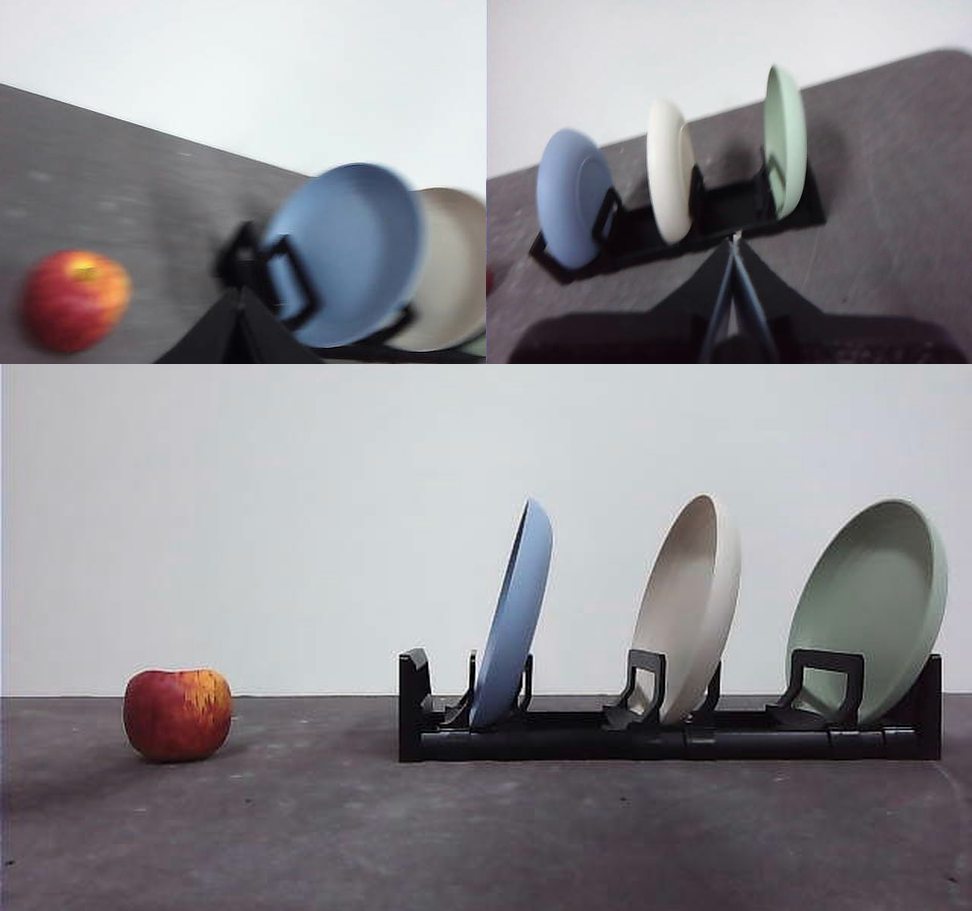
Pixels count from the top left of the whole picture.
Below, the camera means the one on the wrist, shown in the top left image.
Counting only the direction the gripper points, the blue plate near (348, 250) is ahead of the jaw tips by 35.4 cm.
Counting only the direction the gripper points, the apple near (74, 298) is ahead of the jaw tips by 20.0 cm.
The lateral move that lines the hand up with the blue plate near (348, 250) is 12.0 cm to the right.
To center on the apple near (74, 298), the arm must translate left.
